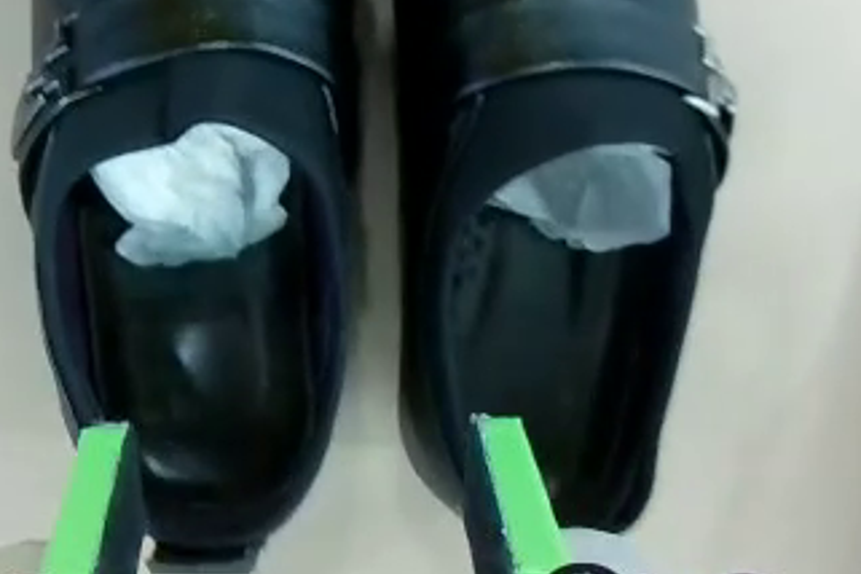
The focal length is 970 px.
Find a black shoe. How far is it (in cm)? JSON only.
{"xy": [545, 9], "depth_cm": 20.6}
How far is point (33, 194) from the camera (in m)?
0.21
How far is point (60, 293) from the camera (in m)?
0.22
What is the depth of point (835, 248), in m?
0.30
